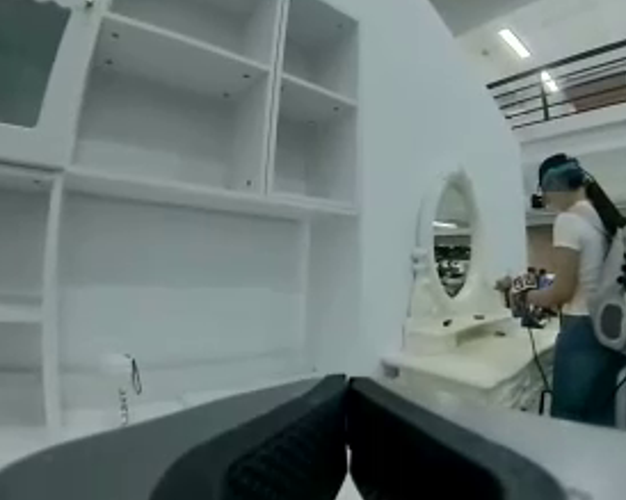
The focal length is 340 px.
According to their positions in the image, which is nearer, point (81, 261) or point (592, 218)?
point (81, 261)

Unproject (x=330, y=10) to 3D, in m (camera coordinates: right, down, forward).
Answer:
(0.042, -0.741, 0.916)

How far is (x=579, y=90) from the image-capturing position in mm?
3731

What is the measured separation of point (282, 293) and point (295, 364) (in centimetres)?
24.3

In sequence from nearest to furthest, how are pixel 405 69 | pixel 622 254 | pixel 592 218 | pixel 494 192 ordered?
1. pixel 622 254
2. pixel 592 218
3. pixel 405 69
4. pixel 494 192

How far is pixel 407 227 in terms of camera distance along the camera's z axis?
4.853 ft

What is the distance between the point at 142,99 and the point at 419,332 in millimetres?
1315

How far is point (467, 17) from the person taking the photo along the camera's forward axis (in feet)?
14.315

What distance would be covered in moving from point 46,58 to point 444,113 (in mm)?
1743

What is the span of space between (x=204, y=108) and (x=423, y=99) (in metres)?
1.134

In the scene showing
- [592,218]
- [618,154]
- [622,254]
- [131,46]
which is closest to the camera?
[131,46]

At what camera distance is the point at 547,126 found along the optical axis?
148.28 inches

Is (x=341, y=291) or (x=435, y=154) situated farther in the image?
(x=435, y=154)

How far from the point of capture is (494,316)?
173.2 centimetres

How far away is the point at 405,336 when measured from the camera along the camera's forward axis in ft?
4.775

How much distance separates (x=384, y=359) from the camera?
1383 millimetres

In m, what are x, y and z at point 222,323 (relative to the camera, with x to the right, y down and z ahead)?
(-0.260, 0.213, 0.991)

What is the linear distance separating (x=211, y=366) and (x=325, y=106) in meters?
0.830

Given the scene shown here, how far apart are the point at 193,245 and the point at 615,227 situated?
1.466 metres

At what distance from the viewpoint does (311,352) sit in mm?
1125

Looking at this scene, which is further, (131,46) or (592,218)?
(592,218)

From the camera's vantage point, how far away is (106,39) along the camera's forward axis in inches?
24.98

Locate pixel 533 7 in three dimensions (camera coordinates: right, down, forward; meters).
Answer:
(3.455, -3.783, 4.001)
